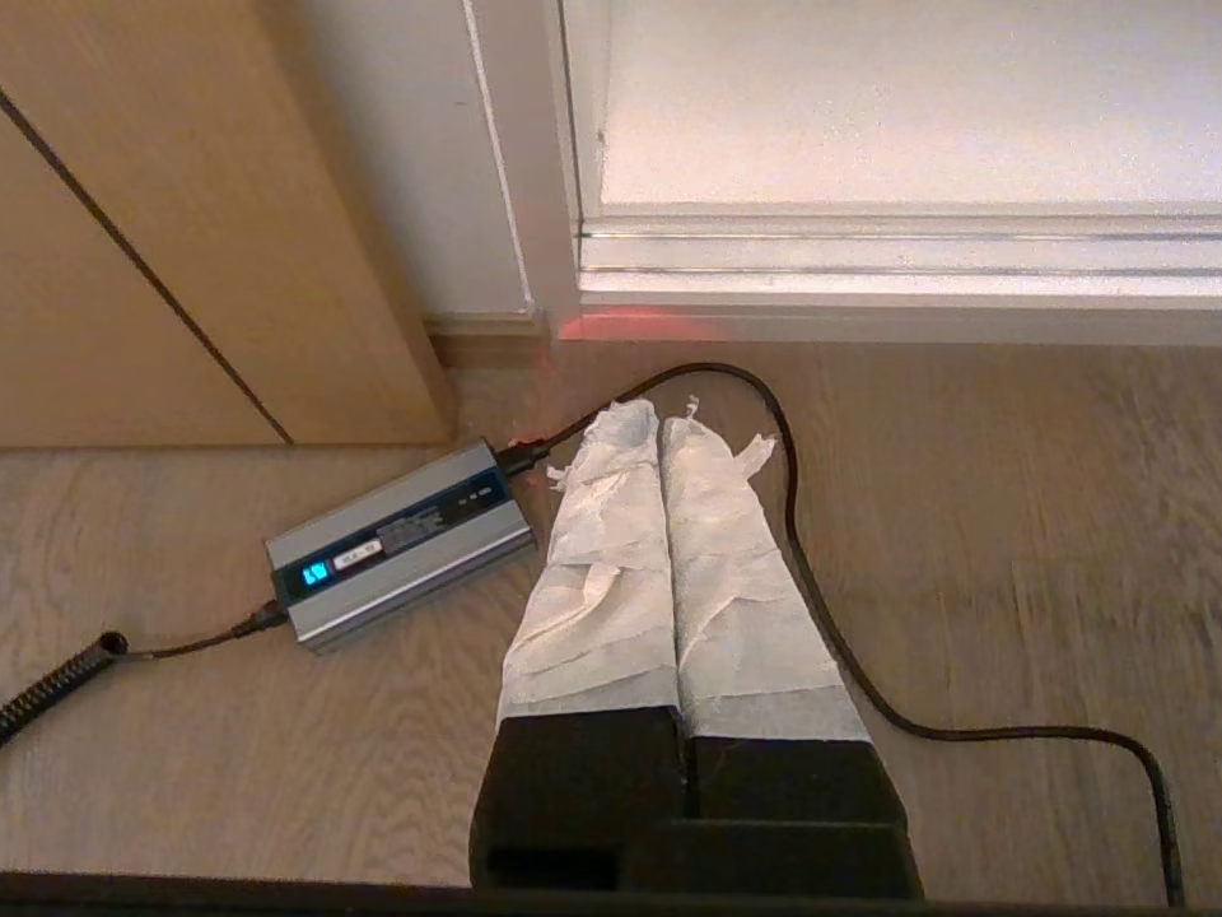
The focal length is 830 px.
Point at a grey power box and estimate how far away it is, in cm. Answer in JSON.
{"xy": [435, 524], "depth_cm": 70.6}
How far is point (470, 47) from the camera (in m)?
0.529
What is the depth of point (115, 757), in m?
0.697
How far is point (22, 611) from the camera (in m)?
0.760
